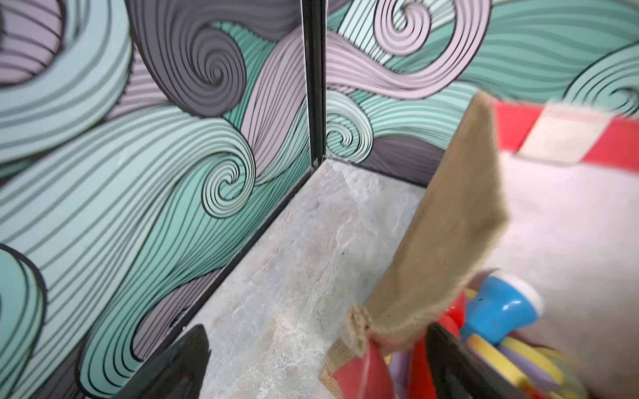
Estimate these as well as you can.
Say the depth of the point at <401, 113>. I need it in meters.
Approximately 0.434 m
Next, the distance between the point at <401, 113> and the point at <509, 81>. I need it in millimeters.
Approximately 159 mm
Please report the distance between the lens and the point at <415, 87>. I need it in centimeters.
Approximately 39.8 cm
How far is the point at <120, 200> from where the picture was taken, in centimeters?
Approximately 23.4 cm
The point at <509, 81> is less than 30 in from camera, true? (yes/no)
Yes
